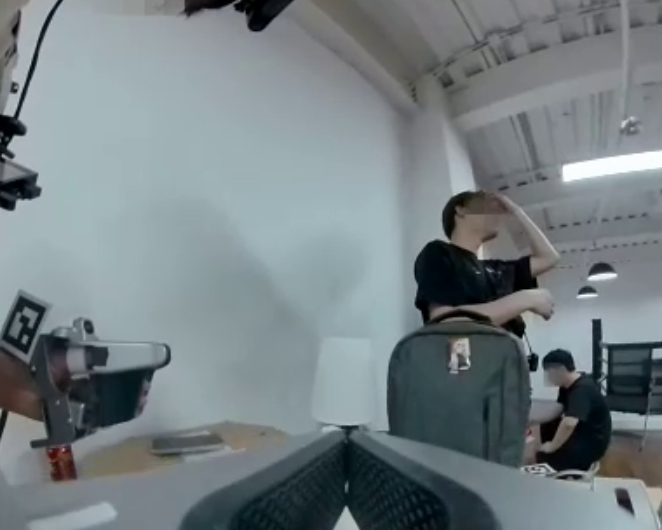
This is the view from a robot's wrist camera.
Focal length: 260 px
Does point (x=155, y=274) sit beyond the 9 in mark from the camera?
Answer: Yes
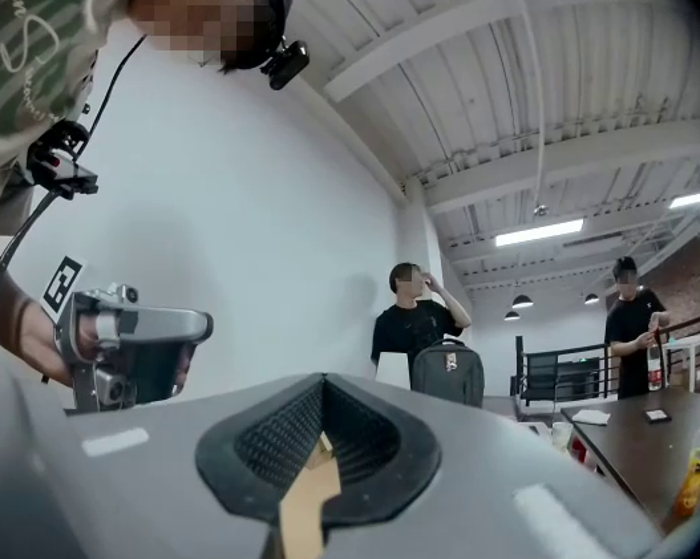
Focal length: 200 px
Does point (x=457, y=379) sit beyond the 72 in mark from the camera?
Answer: No
